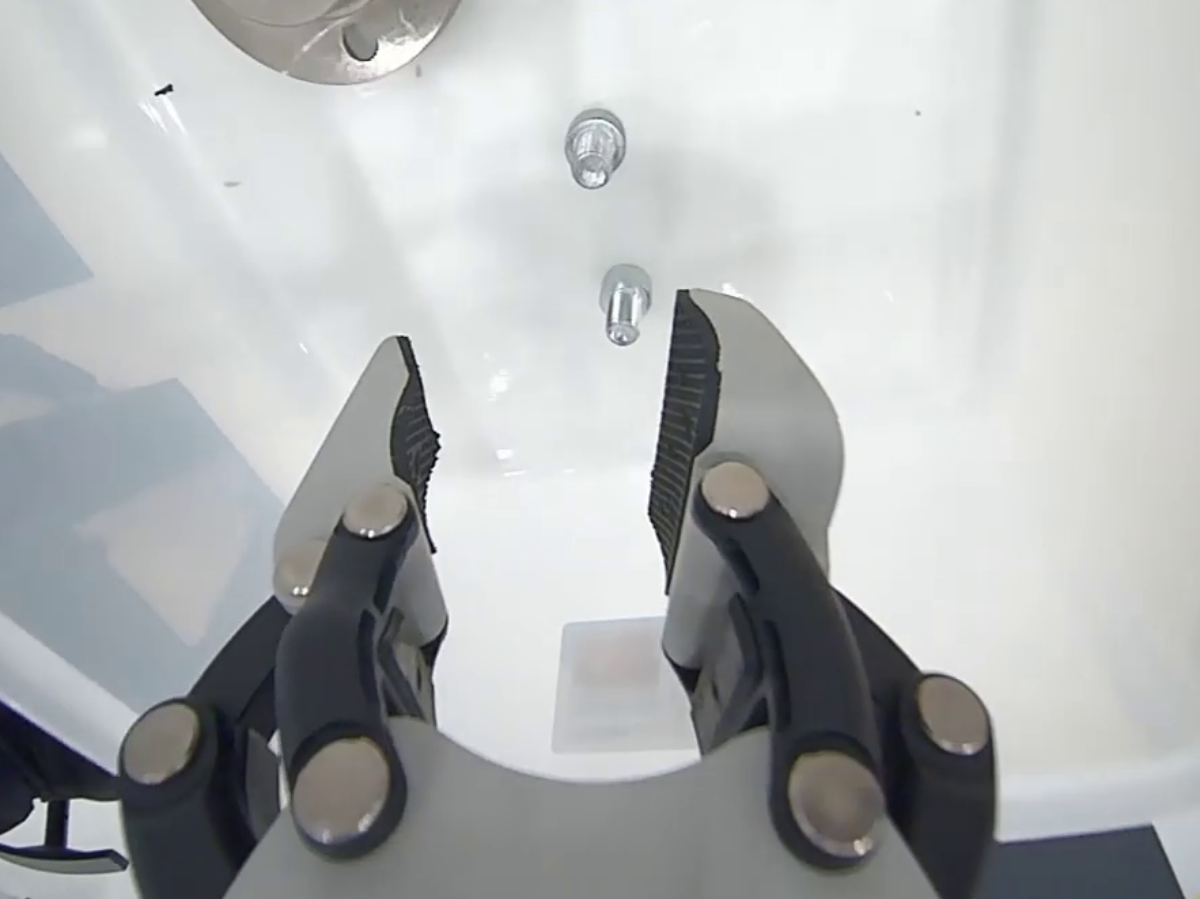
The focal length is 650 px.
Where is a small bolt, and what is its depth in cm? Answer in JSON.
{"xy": [595, 137], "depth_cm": 13.7}
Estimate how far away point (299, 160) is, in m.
0.146
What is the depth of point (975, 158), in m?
0.136
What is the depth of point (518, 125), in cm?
13.8
